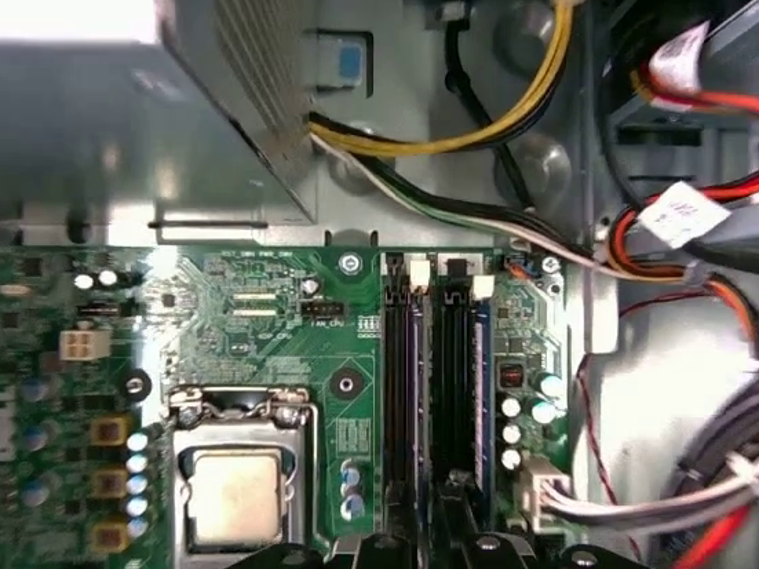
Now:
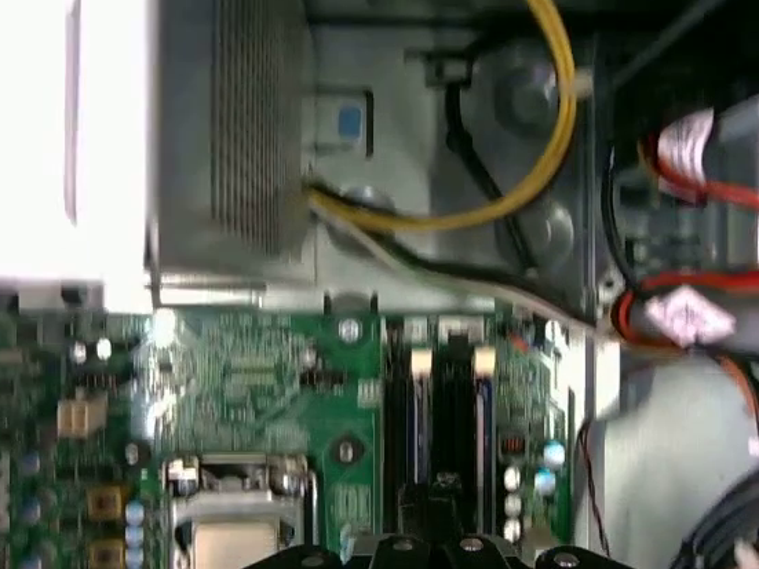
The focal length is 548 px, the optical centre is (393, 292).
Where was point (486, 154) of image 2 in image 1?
[485, 96]
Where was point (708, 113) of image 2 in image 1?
[702, 26]
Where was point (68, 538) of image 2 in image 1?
[72, 467]
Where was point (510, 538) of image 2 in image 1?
[510, 467]
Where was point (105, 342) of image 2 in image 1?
[109, 273]
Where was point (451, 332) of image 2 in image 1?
[450, 260]
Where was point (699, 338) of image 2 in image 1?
[692, 240]
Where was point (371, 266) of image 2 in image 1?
[370, 205]
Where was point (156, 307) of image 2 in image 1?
[159, 243]
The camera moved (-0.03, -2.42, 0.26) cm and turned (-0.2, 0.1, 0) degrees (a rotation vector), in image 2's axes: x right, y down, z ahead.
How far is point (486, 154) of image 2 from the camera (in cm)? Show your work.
Match in image 1: (485, 96)
Lens distortion: small
Corrected for the turn = (485, 96) rotated by (0.2, -0.1, 0) degrees = (484, 94)
Disparity in y = 94 - 154 = -60 px
Pixels from centre = 94 - 292 = -198 px
Depth = (focal length × move down - pixels from centre × move ahead) / disparity = (548 × (-2.42) - (-198) × 0.26) / (-60) = (-1326.16 - (-51.48)) / (-60) = -1274.68 / (-60) = 21.2 cm
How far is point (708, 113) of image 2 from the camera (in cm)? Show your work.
Match in image 1: (702, 26)
Lens distortion: small
Corrected for the turn = (702, 26) rotated by (0.2, -0.1, 0) degrees = (701, 24)
Disparity in y = 24 - 113 = -89 px
Pixels from centre = 24 - 292 = -268 px
Depth = (focal length × move down - pixels from centre × move ahead) / disparity = (548 × (-2.42) - (-268) × 0.26) / (-89) = (-1326.16 - (-69.68)) / (-89) = -1256.48 / (-89) = 14.1 cm
